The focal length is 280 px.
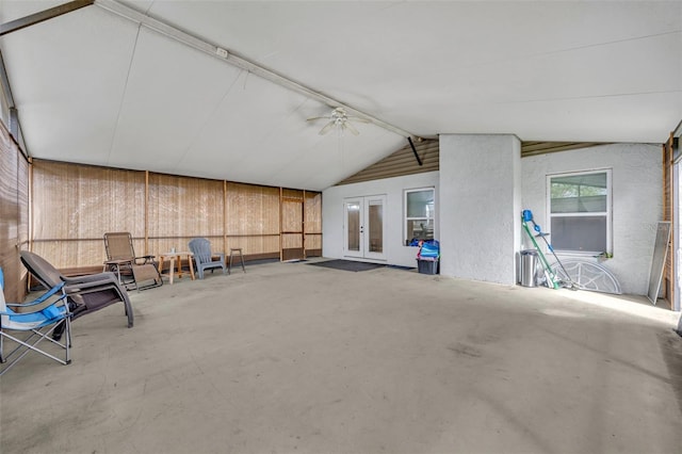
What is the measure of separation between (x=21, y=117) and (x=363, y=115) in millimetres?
5452

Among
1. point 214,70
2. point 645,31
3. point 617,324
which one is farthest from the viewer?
point 214,70

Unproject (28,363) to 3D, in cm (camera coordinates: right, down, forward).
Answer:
(-269, 118, 244)

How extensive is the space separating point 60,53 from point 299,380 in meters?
4.31

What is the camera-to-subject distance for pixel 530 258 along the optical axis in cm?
534

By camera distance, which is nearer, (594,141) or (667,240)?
(667,240)

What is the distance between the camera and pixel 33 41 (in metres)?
2.96

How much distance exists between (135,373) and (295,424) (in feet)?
4.90

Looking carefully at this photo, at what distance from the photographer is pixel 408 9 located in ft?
7.86

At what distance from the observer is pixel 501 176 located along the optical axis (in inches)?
218

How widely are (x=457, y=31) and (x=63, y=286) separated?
428 centimetres

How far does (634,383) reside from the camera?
6.88 feet

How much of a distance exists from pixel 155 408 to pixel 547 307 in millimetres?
4674

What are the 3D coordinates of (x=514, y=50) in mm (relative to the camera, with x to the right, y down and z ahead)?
(1643, -1674, 2691)

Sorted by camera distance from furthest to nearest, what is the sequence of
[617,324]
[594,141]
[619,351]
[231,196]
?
1. [231,196]
2. [594,141]
3. [617,324]
4. [619,351]

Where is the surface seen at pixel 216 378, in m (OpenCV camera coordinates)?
(-0.95, 1.16, 2.16)

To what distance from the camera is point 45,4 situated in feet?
8.27

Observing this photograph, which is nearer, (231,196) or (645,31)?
(645,31)

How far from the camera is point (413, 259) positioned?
771 centimetres

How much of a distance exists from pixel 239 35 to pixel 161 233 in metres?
5.77

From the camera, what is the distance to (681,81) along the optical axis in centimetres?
268

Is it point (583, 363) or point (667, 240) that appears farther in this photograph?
point (667, 240)

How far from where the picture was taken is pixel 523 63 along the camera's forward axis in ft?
9.46
